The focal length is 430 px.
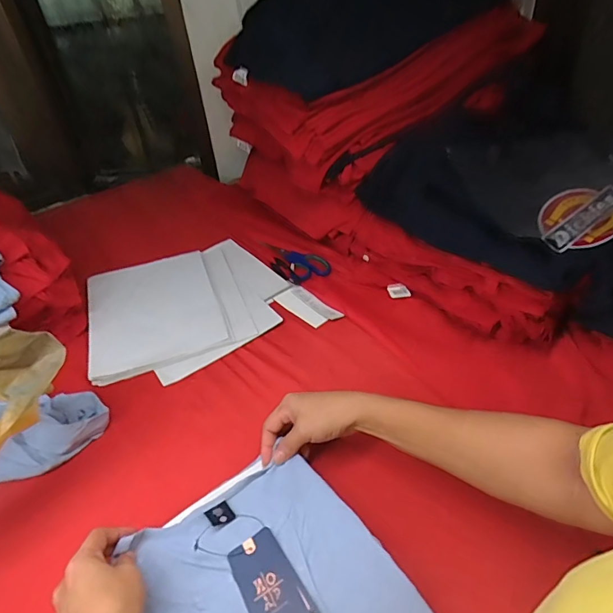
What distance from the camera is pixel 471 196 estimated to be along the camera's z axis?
71.2cm

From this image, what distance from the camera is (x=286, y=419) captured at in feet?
1.57

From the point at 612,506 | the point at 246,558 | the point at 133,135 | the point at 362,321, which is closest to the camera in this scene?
the point at 612,506

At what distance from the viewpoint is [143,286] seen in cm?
78.1

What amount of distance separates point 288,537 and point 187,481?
0.16 m

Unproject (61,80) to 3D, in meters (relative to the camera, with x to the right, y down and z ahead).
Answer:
(-0.658, -0.607, 1.155)

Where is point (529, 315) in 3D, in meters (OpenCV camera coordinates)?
(0.301, 0.012, 0.580)

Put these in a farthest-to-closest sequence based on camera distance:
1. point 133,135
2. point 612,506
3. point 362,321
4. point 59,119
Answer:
point 133,135
point 59,119
point 362,321
point 612,506

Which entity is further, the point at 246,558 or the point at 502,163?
the point at 502,163

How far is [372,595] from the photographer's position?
373mm

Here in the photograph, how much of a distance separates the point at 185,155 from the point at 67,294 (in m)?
0.88

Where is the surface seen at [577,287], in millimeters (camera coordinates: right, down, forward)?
(389, -27, 617)

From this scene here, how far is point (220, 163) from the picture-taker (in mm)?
1180

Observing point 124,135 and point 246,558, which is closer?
point 246,558

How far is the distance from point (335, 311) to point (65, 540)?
1.512 feet

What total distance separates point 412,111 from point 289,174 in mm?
283

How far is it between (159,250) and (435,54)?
637 mm

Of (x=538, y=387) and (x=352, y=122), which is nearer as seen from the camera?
(x=538, y=387)

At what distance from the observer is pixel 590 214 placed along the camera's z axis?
2.374ft

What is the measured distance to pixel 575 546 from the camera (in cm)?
41.9

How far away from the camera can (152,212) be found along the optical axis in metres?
1.01

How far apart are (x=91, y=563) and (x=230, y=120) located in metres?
0.97

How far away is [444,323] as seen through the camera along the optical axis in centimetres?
65.7
